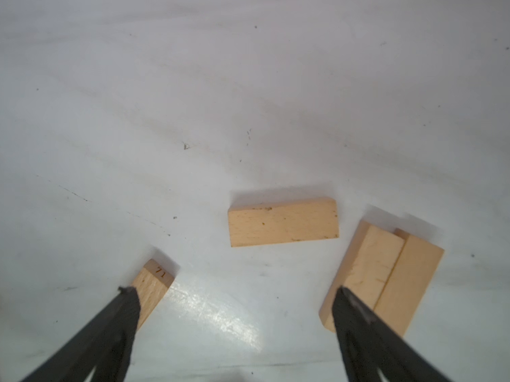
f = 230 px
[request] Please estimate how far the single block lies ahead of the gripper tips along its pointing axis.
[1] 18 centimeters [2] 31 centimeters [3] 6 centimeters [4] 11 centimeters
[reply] [3]
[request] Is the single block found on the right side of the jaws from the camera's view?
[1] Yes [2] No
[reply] [1]
